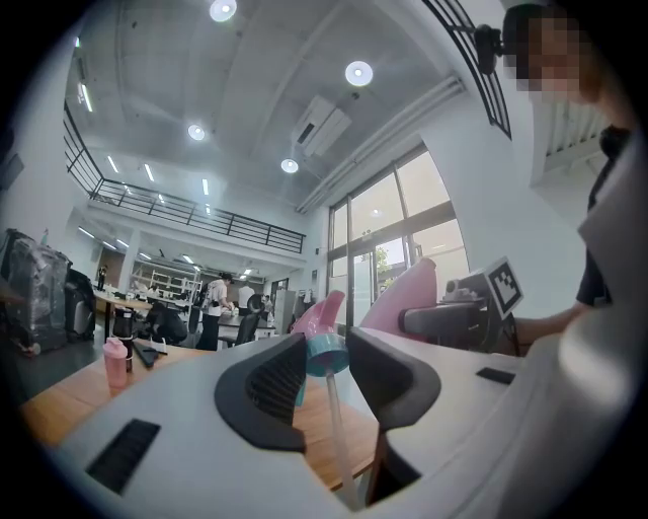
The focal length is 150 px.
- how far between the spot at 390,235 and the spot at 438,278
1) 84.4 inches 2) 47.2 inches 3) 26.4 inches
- 2
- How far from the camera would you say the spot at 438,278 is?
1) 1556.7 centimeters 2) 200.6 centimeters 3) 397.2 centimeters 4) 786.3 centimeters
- 2
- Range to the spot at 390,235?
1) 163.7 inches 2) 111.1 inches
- 2
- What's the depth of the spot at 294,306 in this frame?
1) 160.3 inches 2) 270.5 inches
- 1
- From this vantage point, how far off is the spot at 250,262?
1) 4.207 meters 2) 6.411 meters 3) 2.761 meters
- 1
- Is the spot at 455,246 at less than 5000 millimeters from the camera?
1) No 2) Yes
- 2
